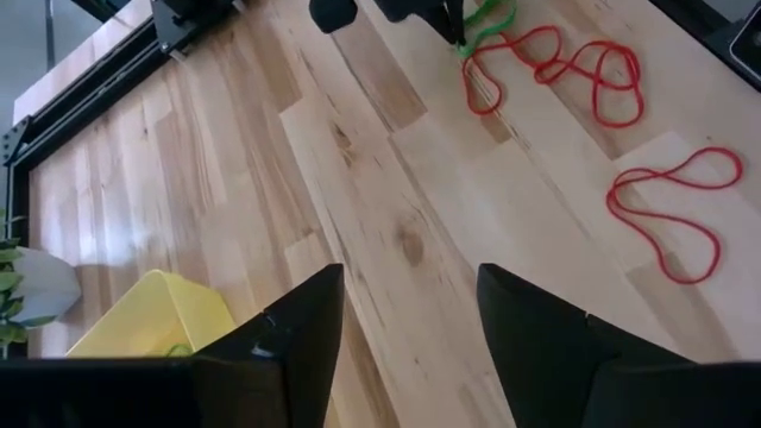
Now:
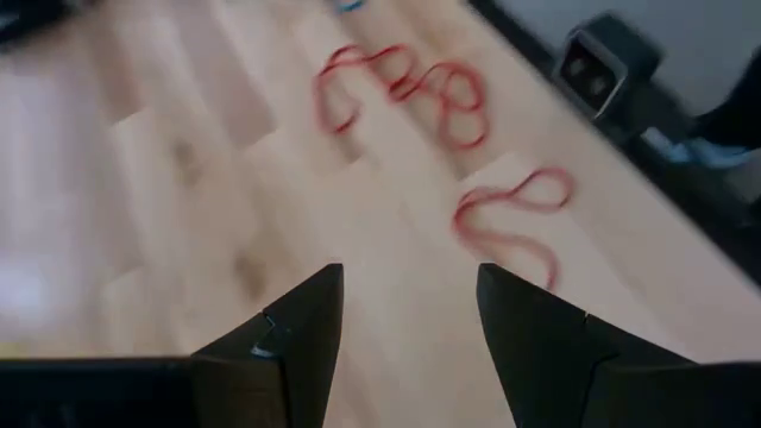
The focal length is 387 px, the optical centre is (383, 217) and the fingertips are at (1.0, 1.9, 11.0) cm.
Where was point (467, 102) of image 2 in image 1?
[622, 81]
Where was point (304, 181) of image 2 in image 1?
[456, 161]
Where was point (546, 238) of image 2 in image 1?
[711, 216]
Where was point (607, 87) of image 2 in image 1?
out of view
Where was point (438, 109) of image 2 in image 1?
[590, 89]
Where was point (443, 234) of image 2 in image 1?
[597, 212]
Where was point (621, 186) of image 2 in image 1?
out of view
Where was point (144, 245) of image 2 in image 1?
[315, 215]
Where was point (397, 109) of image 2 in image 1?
[546, 90]
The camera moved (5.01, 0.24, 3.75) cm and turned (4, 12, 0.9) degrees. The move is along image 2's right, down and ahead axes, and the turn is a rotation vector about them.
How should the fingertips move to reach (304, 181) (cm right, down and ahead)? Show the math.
In image 1: (456, 161)
Lens distortion: small
Without the rotation = (456, 161) rotated by (-4, -12, -0.9) degrees = (373, 189)
Shift in x = 373 - 304 = 69 px
Pixels from centre = 373 - 383 = -10 px
Depth = (focal length * move right - pixels from centre * move ahead) / shift = (387 * 5.01 - (-10) * 3.75) / 69 = (1938.87 - (-37.5)) / 69 = 1976.37 / 69 = 28.6 cm
Right of the camera = (x - centre x) * depth / focal length = (304 - 383) * 28.6 / 387 = -5.8 cm
Down from the camera = (y - centre y) * depth / focal length = (181 - 217) * 28.6 / 387 = -2.7 cm
From the fingertips = (right, down, depth) - fingertips = (-5.8, -2.7, 28.6) - (1.0, 1.9, 11.0) = (-6.8, -4.6, 17.6) cm
Between the fingers? no
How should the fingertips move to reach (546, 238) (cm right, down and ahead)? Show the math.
In image 1: (711, 216)
Lens distortion: too large to triangulate
Depth by eye: about 23.6 cm
Right of the camera = (x - centre x) * depth / focal length = (546 - 383) * 23.6 / 387 = 9.9 cm
Down from the camera = (y - centre y) * depth / focal length = (238 - 217) * 23.6 / 387 = 1.3 cm
From the fingertips = (right, down, depth) - fingertips = (9.9, 1.3, 23.6) - (1.0, 1.9, 11.0) = (8.9, -0.6, 12.6) cm
Between the fingers? no
